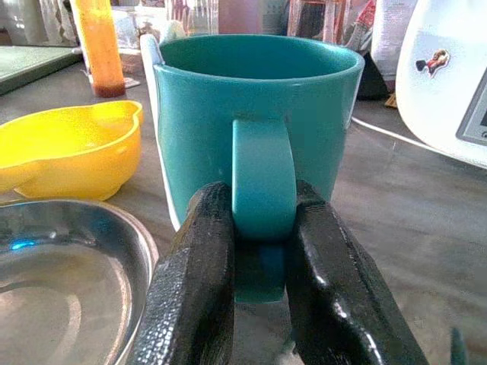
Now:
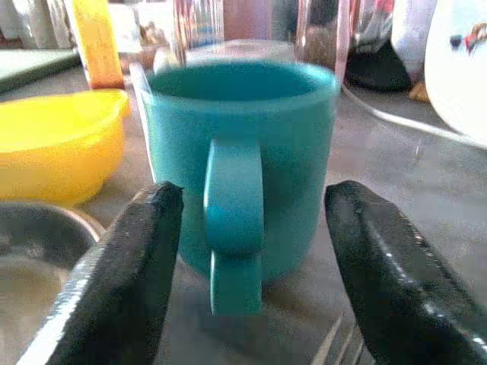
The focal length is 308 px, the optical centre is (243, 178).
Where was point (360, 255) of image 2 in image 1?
on the gripper
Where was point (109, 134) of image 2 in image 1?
[133, 142]
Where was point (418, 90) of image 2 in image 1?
[392, 100]
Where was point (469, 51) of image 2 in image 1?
[431, 74]
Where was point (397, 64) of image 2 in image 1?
[375, 74]
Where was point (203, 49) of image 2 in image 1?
hidden
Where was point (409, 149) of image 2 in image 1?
[381, 154]
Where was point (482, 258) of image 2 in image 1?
[428, 243]
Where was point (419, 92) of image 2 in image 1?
[393, 102]
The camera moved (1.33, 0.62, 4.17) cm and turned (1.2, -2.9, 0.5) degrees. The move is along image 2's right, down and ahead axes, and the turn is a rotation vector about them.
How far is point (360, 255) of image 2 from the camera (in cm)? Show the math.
In image 1: it moves with the camera, so can't triangulate
Estimated depth: about 7.1 cm
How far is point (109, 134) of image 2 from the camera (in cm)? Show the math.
In image 1: (133, 142)
Lens distortion: small
Corrected for the turn = (133, 142) rotated by (-1.2, 2.9, -0.5) degrees = (150, 150)
Parallax in x = 150 - 109 = 41 px
Pixels from centre = 150 - 243 = -93 px
Depth = (focal length * move right - pixels from centre * move ahead) / parallax = (308 * 1.33 - (-93) * 4.17) / 41 = (409.64 - (-387.81)) / 41 = 797.45 / 41 = 19.5 cm
